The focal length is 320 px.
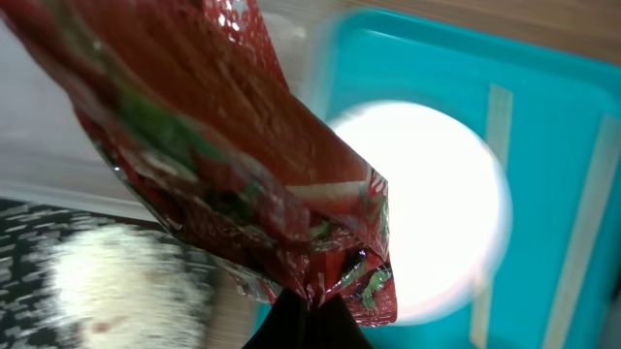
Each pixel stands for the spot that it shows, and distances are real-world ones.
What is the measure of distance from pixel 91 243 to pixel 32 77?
15.2cm

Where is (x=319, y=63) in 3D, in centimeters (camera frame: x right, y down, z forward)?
(0.6, -9.9, 27.7)

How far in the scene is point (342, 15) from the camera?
0.909 ft

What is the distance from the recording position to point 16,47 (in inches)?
10.44

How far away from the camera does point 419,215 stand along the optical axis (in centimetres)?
28.5

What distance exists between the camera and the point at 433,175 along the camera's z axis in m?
0.282

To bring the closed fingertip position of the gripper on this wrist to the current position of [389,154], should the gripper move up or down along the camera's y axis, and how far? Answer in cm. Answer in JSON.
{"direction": "up", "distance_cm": 5.2}

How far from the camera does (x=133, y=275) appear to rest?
278 mm

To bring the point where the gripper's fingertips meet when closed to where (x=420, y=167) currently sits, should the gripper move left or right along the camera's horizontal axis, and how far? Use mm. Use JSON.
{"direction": "right", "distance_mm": 97}

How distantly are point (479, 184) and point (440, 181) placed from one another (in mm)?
34

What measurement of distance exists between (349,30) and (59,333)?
375 mm

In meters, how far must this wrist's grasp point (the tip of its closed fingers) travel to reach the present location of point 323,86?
0.216

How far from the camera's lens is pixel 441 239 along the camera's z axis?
0.938ft

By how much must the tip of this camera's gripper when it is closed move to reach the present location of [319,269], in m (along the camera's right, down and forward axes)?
(0.003, -0.007, -0.007)

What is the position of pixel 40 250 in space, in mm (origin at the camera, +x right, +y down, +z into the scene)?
(-241, 66, 276)

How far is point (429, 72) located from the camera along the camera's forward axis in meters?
0.281

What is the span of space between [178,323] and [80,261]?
0.103 meters

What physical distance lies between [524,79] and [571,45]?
2.28 inches

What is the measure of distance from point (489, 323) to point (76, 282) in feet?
1.253

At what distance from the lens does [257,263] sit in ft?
0.285

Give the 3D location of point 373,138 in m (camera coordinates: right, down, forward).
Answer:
(0.053, -0.033, 0.275)

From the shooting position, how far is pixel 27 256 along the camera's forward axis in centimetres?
27.6
